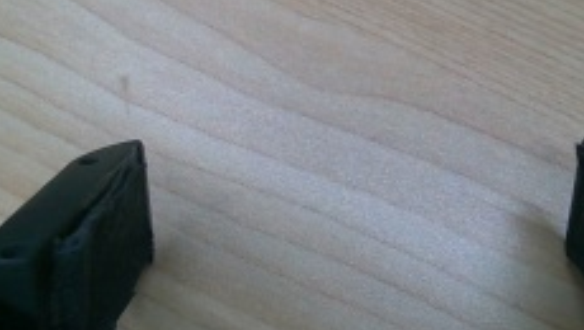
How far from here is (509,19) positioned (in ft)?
0.42

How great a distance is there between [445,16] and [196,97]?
6.1cm

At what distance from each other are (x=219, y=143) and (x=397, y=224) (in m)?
0.04

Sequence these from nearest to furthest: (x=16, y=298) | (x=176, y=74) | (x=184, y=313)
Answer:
(x=16, y=298) → (x=184, y=313) → (x=176, y=74)

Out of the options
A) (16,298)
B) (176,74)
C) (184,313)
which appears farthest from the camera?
(176,74)

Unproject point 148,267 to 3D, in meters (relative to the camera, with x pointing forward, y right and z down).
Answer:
(0.105, -0.027, 0.019)

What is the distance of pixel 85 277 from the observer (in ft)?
0.21

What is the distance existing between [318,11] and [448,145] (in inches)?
1.76

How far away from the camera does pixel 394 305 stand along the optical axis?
100mm

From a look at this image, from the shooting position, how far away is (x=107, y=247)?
0.07m

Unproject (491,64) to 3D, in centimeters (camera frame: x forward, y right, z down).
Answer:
(12.2, 4.5, -2.3)

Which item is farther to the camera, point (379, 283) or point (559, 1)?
point (559, 1)

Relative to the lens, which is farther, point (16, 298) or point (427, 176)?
point (427, 176)

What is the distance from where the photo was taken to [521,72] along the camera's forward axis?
121mm

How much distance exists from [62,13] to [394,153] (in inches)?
3.34

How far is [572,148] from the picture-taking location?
113 mm

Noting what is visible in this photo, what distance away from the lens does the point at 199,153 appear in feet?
0.38

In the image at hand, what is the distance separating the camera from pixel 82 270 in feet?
0.21

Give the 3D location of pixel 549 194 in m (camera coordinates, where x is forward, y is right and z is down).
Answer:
(0.108, 0.051, 0.006)

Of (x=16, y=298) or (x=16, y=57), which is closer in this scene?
(x=16, y=298)

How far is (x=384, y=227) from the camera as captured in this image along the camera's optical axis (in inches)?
4.19

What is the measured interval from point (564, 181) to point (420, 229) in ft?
0.10

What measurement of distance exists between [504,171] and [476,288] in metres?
0.03
